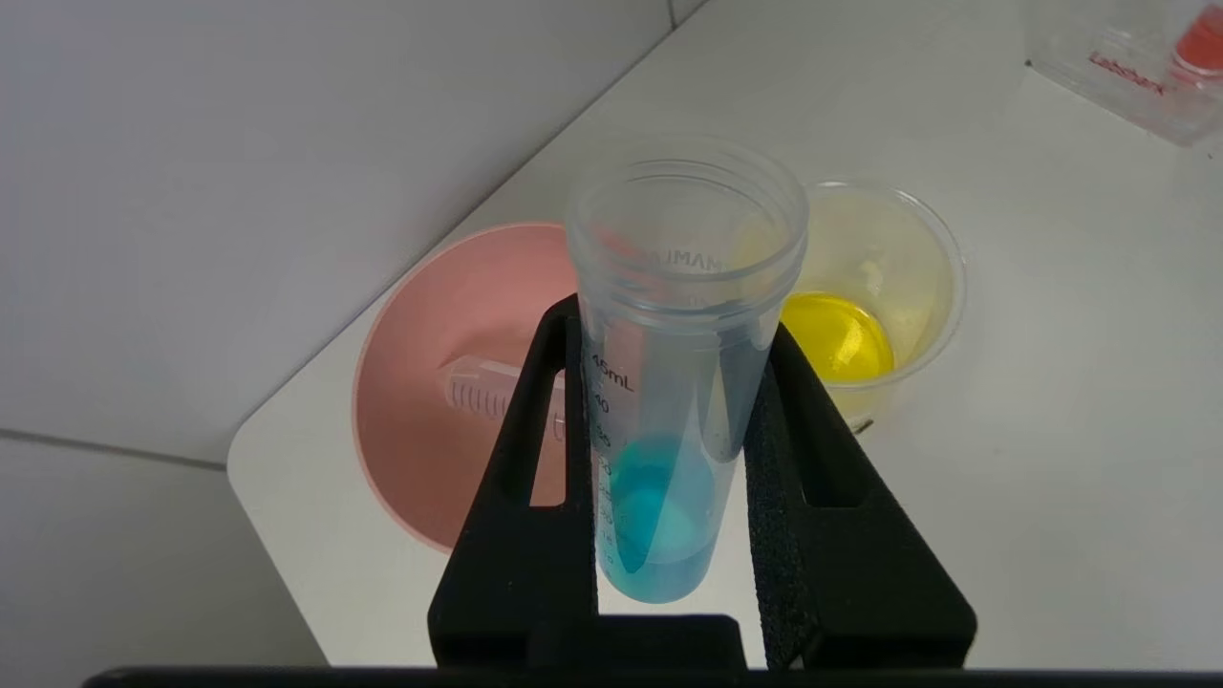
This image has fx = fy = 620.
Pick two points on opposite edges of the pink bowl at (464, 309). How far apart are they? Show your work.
True size ≈ 13.6 cm
Edges: (381, 502), (513, 224)
Size in the image = √((513 − 381)² + (502 − 224)²) = 308 px
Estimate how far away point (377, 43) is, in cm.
26.7
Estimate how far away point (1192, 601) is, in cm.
25.0
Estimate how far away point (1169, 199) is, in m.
0.299
